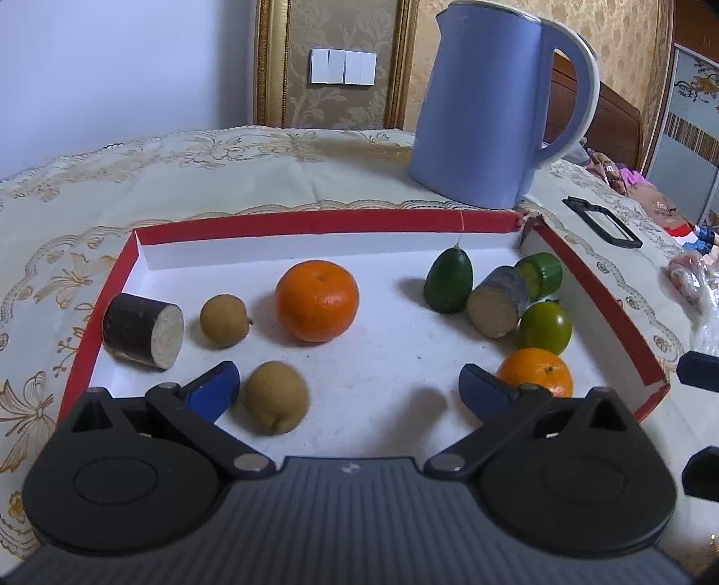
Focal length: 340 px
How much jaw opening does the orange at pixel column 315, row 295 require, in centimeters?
4.2 cm.
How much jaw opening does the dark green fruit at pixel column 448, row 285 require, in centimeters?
2.8 cm.
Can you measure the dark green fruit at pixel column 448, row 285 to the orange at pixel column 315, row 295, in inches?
3.2 in.
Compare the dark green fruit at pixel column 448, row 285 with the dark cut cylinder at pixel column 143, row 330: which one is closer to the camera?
The dark cut cylinder.
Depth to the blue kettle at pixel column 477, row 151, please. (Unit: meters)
0.310 m.
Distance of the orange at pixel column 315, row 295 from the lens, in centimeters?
16.2 cm.
